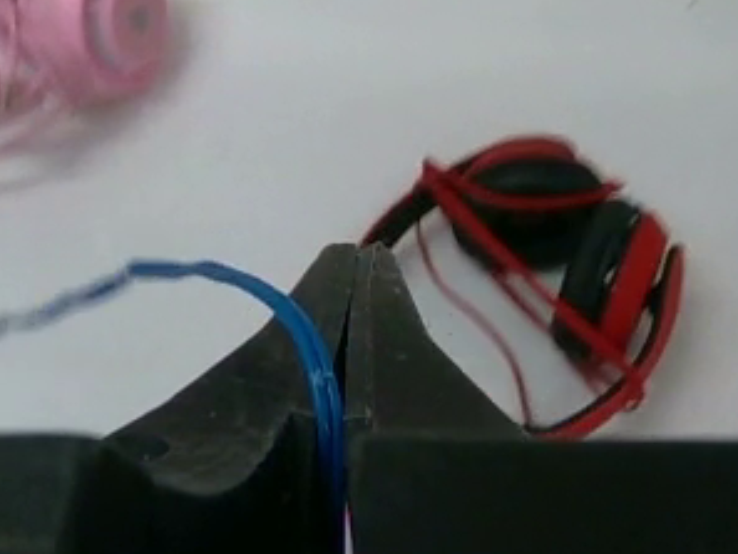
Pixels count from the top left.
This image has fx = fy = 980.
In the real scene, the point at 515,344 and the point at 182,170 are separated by 234 mm, point to point.
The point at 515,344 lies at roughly 551 mm from the camera.
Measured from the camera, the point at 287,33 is 674 mm away.
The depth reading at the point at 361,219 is 595 mm.
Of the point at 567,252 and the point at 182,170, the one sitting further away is the point at 182,170.
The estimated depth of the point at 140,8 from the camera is 603 mm.
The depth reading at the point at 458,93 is 646 mm.
